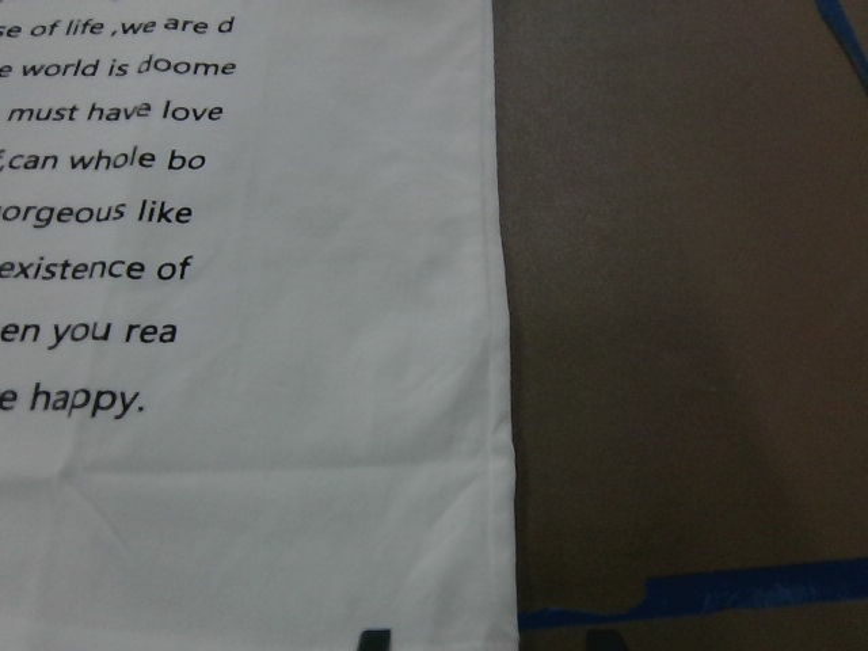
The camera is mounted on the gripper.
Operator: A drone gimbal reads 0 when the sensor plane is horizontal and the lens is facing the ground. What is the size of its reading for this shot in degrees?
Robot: 24 deg.
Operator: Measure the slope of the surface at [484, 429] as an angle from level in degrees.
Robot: 1 deg.
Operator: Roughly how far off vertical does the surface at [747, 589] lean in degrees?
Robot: 90 deg.
